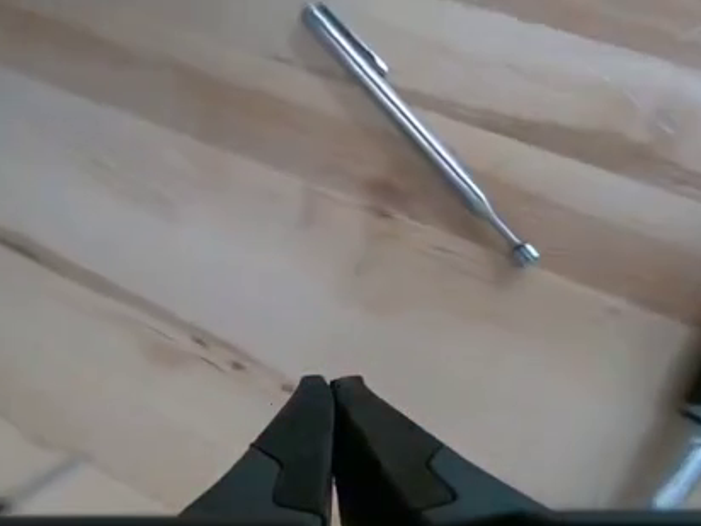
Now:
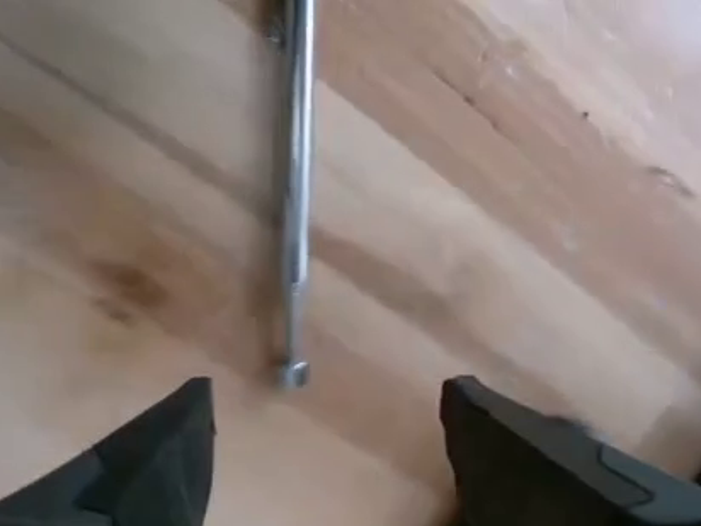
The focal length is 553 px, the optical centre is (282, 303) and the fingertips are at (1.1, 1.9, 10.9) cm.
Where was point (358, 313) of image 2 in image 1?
[574, 180]
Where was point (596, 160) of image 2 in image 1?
out of view
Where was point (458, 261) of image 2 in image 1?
[655, 110]
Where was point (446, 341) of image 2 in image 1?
[662, 182]
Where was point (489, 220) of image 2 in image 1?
[679, 69]
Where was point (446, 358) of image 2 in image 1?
[666, 198]
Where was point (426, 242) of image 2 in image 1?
[618, 103]
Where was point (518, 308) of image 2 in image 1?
out of view
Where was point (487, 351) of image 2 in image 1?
out of view
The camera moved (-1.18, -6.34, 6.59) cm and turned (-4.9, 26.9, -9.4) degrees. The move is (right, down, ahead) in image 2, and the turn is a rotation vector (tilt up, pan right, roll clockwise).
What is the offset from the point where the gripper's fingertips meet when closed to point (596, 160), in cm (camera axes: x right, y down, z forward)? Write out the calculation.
Same point in image 1: out of view, so can't triangulate
Depth by eye ≈ 18.1 cm
Right of the camera = (x - centre x) * depth / focal length = (596 - 282) * 18.1 / 553 = 10.3 cm
Down from the camera = (y - centre y) * depth / focal length = (160 - 303) * 18.1 / 553 = -4.7 cm
Offset = (right, down, depth) - fingertips = (10.3, -4.7, 18.1) - (1.1, 1.9, 10.9) = (9.2, -6.6, 7.2) cm
If I closed now, would that point be between the fingertips? no
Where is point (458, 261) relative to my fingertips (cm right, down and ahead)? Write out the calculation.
Same point in image 1: (655, 110)
Lens distortion: small
Corrected for the turn = (655, 110) rotated by (4.9, -26.9, 9.4) degrees = (381, 130)
Disparity in y = 130 - 261 = -131 px
Pixels from centre = 130 - 303 = -173 px
Depth = (focal length * move down - pixels from centre * move ahead) / disparity = (553 * (-6.34) - (-173) * 6.59) / (-131) = (-3506.02 - (-1140.07)) / (-131) = -2365.95 / (-131) = 18.1 cm
Right of the camera = (x - centre x) * depth / focal length = (458 - 282) * 18.1 / 553 = 5.8 cm
Down from the camera = (y - centre y) * depth / focal length = (261 - 303) * 18.1 / 553 = -1.4 cm
Offset = (right, down, depth) - fingertips = (5.8, -1.4, 18.1) - (1.1, 1.9, 10.9) = (4.7, -3.3, 7.2) cm
If I closed now, would that point be between the fingertips? no
